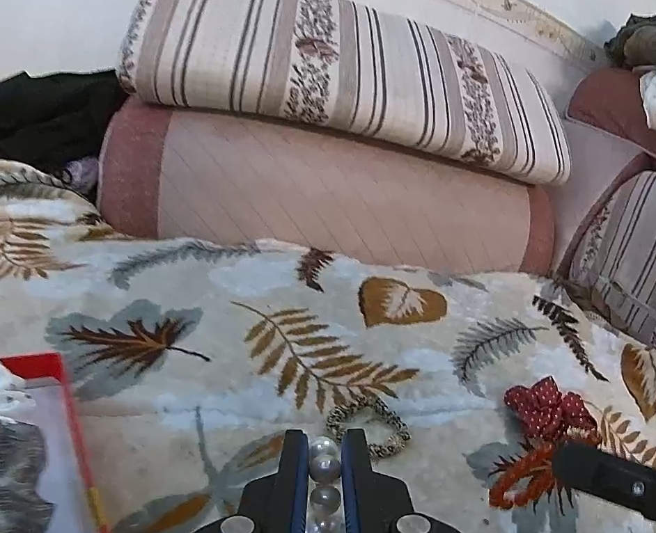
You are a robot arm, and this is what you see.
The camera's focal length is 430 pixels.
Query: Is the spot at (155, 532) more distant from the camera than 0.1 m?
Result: Yes
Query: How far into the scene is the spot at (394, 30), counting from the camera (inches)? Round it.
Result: The camera is 26 in from the spot at (394, 30).
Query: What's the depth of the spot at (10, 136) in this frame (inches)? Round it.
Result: Roughly 21 in from the viewpoint.
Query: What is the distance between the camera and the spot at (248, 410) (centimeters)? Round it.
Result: Looks like 30 cm.
